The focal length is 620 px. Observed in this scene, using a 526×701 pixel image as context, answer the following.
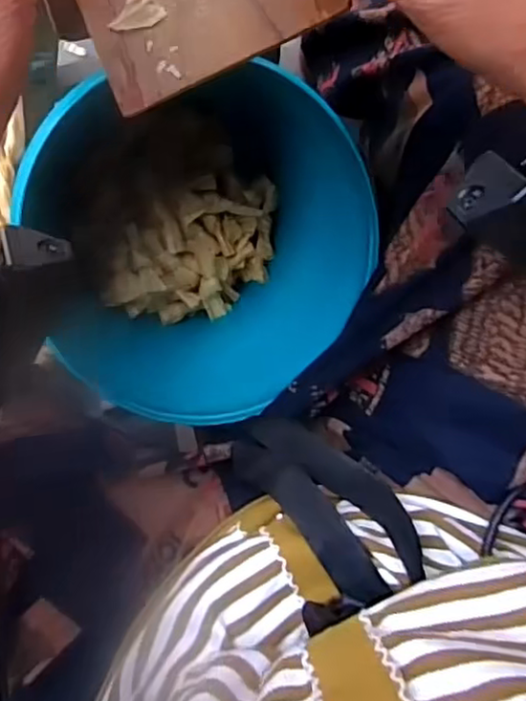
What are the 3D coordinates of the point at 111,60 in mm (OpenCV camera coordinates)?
(-58, -111, 217)

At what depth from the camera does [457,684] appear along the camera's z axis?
257mm

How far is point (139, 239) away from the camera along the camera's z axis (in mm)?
584

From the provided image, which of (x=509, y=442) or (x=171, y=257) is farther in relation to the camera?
(x=171, y=257)

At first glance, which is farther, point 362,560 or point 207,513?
point 207,513

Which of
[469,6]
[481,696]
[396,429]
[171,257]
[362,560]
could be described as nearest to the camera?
[469,6]

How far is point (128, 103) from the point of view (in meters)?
0.226

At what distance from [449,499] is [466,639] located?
0.128 metres

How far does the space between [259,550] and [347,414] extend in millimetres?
119

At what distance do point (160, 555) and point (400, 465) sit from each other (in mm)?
162

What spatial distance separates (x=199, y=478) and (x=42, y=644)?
5.22 inches

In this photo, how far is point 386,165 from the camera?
442 millimetres

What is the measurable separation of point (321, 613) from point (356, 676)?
0.280 ft

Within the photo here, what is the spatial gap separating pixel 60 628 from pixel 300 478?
0.168 metres

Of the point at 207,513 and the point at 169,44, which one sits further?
the point at 207,513

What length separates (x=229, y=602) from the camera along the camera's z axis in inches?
14.10

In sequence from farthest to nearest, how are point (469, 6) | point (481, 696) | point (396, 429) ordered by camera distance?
point (396, 429) > point (481, 696) > point (469, 6)

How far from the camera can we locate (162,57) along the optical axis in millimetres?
221

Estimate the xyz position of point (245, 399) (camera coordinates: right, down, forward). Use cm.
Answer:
(-1.7, 3.2, 48.7)

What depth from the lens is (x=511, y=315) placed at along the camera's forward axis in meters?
0.346

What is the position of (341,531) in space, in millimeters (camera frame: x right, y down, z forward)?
(38, 91, 370)

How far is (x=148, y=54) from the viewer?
22.0 centimetres

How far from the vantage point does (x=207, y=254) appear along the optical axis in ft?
2.067
